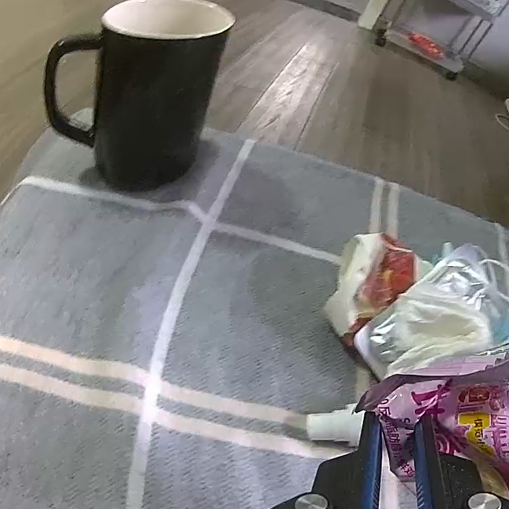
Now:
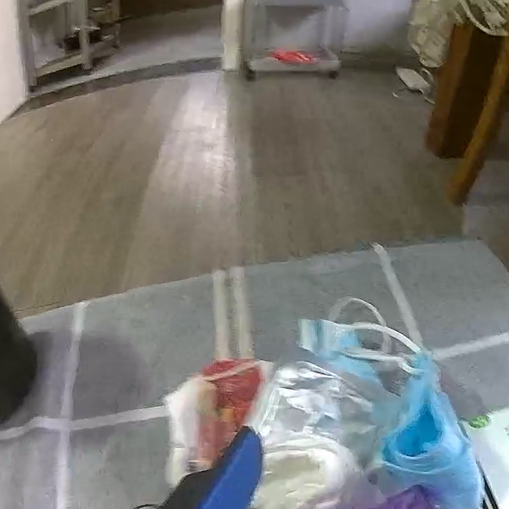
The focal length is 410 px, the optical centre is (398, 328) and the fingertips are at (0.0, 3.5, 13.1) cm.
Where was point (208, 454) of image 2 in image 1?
[369, 294]
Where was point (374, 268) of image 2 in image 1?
[493, 238]
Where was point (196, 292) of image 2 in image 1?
[359, 182]
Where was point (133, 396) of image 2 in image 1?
[287, 230]
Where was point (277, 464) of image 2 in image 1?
[440, 317]
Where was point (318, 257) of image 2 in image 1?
[455, 208]
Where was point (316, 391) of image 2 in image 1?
[471, 285]
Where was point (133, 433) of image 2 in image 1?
[279, 257]
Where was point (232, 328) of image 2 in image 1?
[384, 222]
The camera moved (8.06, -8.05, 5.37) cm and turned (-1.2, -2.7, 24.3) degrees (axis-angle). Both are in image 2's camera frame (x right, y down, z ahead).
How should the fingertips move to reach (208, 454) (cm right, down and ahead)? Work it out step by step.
In image 1: (369, 294)
Lens distortion: too large to triangulate
Depth ≈ 18.1 cm
Right of the camera ≈ -9.5 cm
Down from the camera ≈ 6.3 cm
Offset = (right, down, depth) - fingertips = (-9.5, 6.3, 18.1) - (0.0, 3.5, 13.1) = (-9.5, 2.8, 5.0) cm
Is that point where the fingertips would close? no
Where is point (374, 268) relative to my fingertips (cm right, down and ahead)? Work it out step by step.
In image 1: (493, 238)
Lens distortion: small
Corrected for the turn = (493, 238) rotated by (1.2, 2.7, -24.3) degrees = (465, 193)
Parallax in x = 465 - 374 = 91 px
Pixels from centre = 465 - 398 = 67 px
Depth = (focal length * move right - pixels from centre * move ahead) / parallax = (410 * 8.06 - 67 * 5.37) / 91 = (3304.6 - 359.79) / 91 = 2944.81 / 91 = 32.4 cm
Right of the camera = (x - centre x) * depth / focal length = (374 - 398) * 32.4 / 410 = -1.9 cm
Down from the camera = (y - centre y) * depth / focal length = (268 - 328) * 32.4 / 410 = -4.7 cm
Offset = (right, down, depth) - fingertips = (-1.9, -4.7, 32.4) - (0.0, 3.5, 13.1) = (-1.9, -8.2, 19.3) cm
Is that point where the fingertips would close? no
